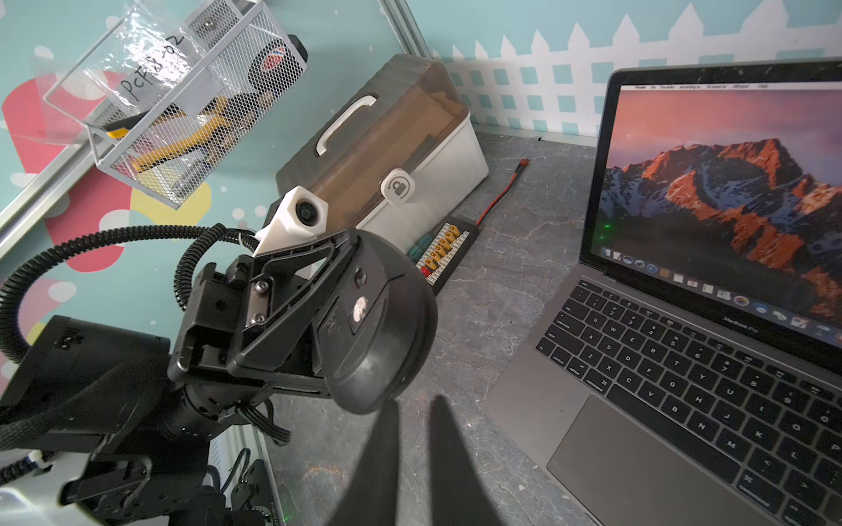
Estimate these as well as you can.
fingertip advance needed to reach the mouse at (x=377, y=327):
2.2 cm.
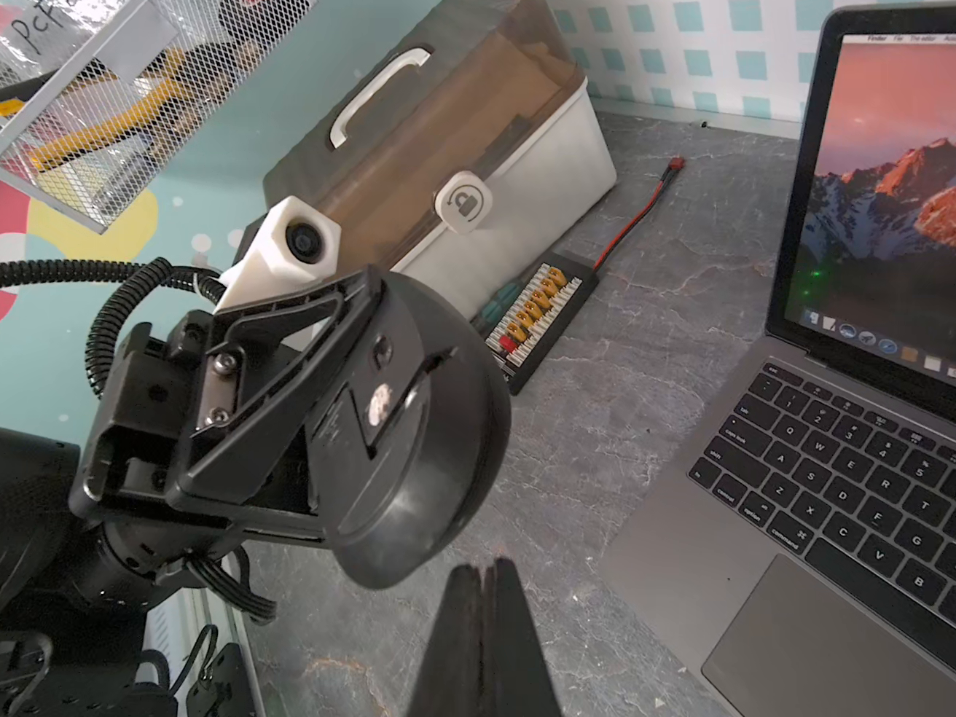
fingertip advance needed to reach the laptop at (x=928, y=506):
15.0 cm.
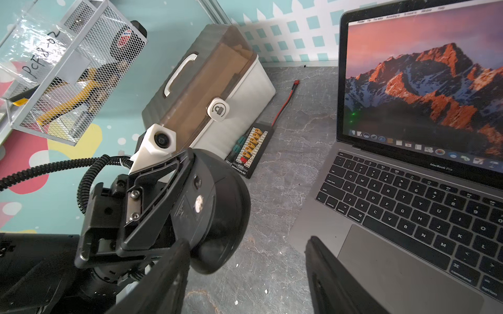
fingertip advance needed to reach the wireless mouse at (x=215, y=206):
1.1 cm.
